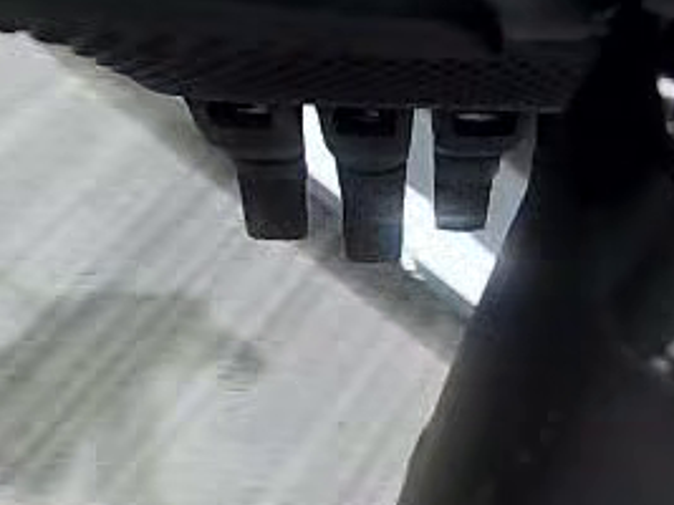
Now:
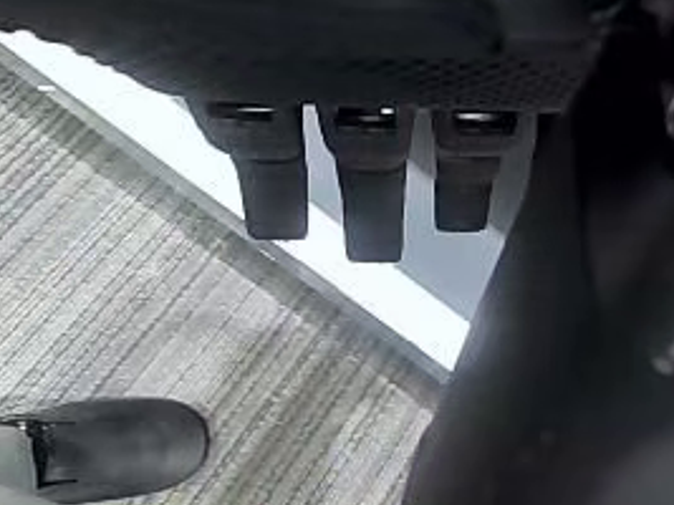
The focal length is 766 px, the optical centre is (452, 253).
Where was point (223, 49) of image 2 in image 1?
on the gripper
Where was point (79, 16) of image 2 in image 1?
on the gripper
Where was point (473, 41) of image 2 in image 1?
on the gripper
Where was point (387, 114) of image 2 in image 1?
on the gripper
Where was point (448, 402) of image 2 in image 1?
on the gripper
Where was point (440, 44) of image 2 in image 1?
on the gripper
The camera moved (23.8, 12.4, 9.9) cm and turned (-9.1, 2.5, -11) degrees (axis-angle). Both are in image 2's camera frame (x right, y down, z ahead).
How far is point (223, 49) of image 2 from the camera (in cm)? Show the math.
Match in image 1: it moves with the camera, so can't triangulate
Depth by eye ≈ 7.0 cm
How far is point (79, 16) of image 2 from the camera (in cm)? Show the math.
Match in image 1: it moves with the camera, so can't triangulate
Depth by eye ≈ 6.3 cm
